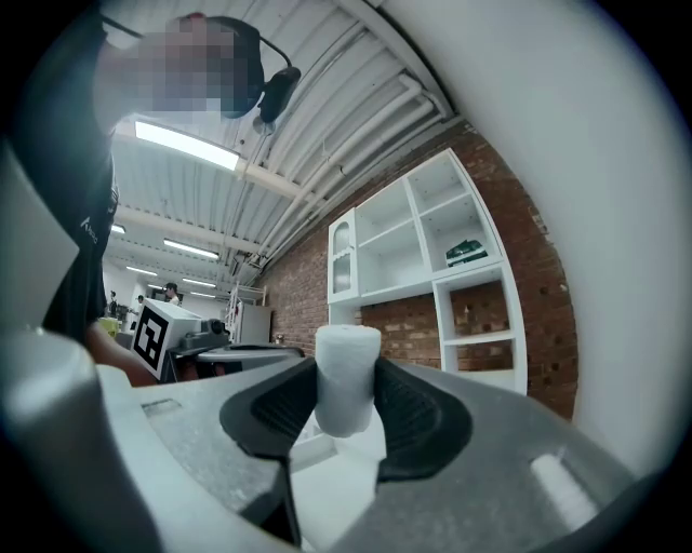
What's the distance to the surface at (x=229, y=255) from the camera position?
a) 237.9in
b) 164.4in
b) 164.4in
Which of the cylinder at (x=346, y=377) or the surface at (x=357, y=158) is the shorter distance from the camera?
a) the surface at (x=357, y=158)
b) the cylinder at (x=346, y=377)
b) the cylinder at (x=346, y=377)
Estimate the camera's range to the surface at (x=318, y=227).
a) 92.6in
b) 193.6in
a) 92.6in
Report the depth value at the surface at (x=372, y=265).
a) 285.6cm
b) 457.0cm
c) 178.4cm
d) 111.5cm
d) 111.5cm
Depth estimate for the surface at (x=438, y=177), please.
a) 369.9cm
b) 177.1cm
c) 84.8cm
c) 84.8cm
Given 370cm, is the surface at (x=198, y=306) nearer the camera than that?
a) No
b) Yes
a) No
